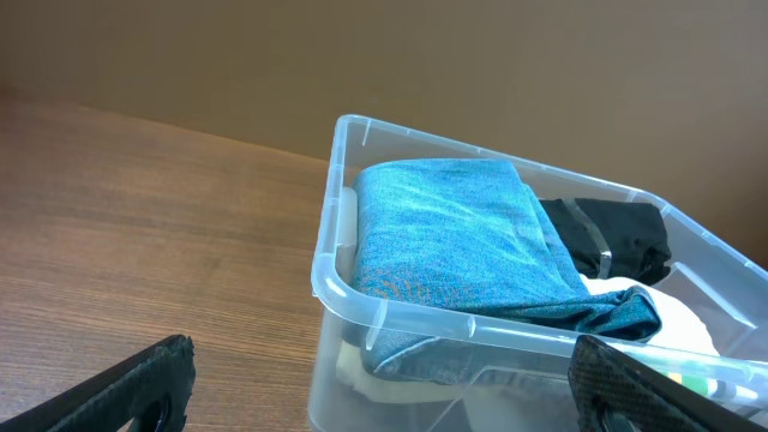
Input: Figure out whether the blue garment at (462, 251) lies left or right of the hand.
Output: Right
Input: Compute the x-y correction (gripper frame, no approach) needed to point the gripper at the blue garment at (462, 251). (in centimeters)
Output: Right by 5.2cm, then down by 6.3cm
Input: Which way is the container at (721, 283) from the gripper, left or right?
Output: Right
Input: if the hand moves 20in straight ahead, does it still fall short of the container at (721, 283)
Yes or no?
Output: No
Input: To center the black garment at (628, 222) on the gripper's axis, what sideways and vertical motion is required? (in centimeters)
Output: Right by 24.8cm, then down by 10.7cm
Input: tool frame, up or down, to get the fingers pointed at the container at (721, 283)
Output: Down
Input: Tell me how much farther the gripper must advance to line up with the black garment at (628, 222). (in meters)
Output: 0.282m
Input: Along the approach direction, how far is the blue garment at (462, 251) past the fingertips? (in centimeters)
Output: 15.3cm
